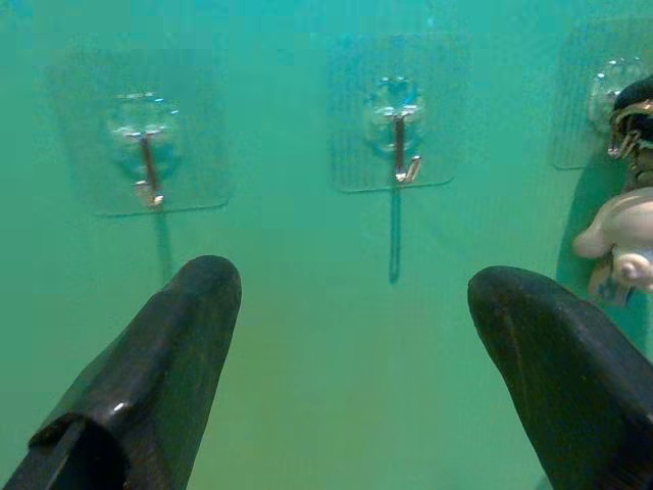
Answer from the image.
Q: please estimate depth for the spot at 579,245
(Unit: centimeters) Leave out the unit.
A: 17.8
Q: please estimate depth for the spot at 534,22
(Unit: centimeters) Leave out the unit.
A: 14.3
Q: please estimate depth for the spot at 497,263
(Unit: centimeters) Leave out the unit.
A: 18.2
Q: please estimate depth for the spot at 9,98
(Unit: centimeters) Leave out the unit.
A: 12.5
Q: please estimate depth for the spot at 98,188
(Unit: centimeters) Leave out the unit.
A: 14.1
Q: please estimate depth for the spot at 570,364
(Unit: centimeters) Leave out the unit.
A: 6.6
